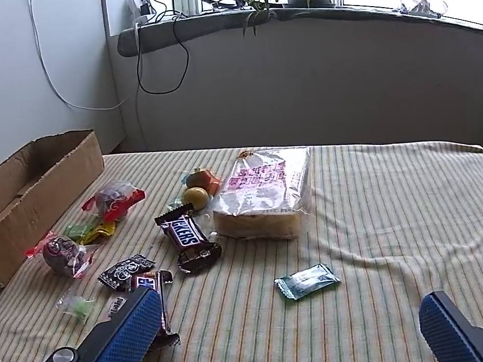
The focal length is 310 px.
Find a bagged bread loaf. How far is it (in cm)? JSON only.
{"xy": [262, 201], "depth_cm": 27.5}
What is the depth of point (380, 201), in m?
0.33
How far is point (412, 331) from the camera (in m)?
0.19
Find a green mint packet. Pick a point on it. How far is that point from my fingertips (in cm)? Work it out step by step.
Where the fingertips would meet: pixel (290, 288), depth: about 12.9 cm
Green mint packet: pixel (301, 284), depth: about 23.2 cm
Forward = object depth - fingertip depth = 23.2 - 12.9 = 10.3 cm
Right of the fingertips: about 0.9 cm
Down from the fingertips: about 2.5 cm
Total distance = sqrt(forward^2 + right^2 + down^2) = sqrt(10.3^2 + 0.9^2 + 2.5^2) = 10.6 cm
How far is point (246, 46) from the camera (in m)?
0.70
